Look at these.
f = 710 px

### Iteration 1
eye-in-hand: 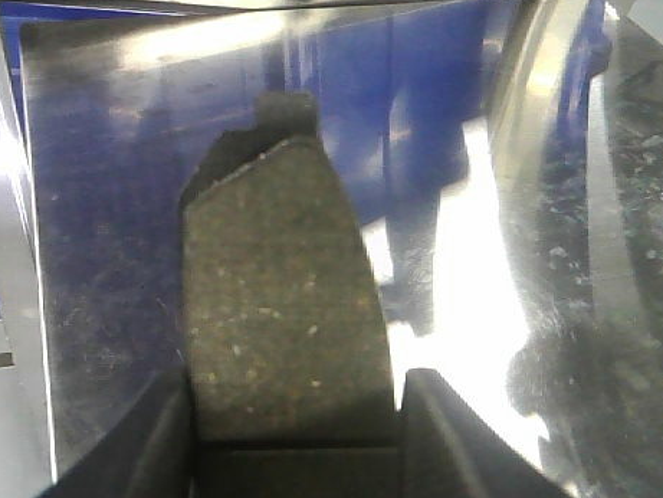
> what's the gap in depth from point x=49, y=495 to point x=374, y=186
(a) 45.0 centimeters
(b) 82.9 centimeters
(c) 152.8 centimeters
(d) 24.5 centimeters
(a) 45.0 centimeters
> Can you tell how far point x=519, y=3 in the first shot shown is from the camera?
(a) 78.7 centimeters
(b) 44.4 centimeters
(a) 78.7 centimeters

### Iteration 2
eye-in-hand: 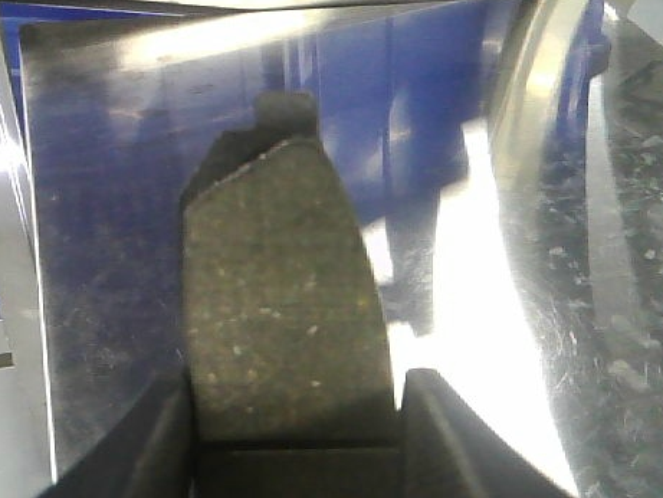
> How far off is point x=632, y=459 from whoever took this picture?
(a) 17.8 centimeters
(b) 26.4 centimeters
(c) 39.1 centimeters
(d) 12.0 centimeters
(c) 39.1 centimeters
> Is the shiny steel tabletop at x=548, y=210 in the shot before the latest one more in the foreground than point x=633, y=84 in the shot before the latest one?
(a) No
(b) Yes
(b) Yes
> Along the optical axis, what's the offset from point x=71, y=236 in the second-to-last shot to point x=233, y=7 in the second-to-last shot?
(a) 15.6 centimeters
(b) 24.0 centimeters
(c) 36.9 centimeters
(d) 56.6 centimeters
(b) 24.0 centimeters
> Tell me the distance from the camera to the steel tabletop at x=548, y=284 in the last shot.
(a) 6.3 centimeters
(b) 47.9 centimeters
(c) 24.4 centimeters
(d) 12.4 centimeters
(b) 47.9 centimeters
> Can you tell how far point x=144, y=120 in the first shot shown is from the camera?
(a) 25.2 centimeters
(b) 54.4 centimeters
(b) 54.4 centimeters
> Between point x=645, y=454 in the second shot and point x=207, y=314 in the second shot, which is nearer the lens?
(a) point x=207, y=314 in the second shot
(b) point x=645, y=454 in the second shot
(a) point x=207, y=314 in the second shot
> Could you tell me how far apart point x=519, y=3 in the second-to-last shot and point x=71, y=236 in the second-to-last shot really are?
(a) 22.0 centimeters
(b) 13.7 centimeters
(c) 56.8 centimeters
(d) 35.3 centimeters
(c) 56.8 centimeters
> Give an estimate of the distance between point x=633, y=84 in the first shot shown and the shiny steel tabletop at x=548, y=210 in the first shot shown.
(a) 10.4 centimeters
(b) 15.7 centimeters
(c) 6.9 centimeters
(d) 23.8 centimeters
(d) 23.8 centimeters
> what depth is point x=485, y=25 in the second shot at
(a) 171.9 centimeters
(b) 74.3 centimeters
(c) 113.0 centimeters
(b) 74.3 centimeters
